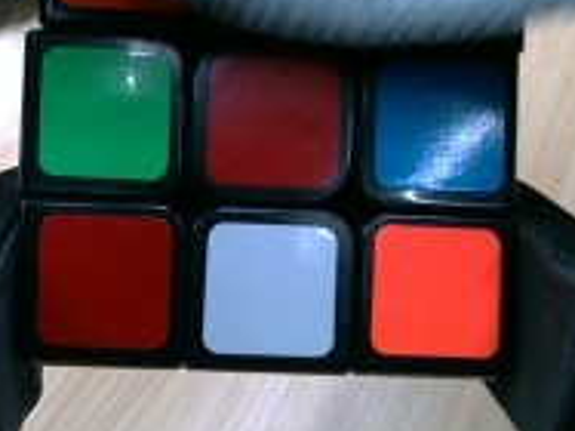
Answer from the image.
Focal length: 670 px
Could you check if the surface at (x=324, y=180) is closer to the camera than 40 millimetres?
No

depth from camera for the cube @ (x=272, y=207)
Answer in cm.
Around 8.6 centimetres

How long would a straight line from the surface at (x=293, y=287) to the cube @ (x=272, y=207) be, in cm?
Around 1.0 centimetres

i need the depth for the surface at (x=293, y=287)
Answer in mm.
Around 84 millimetres

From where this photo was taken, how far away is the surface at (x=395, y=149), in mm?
Around 89 millimetres

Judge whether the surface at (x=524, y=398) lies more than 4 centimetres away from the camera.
Yes

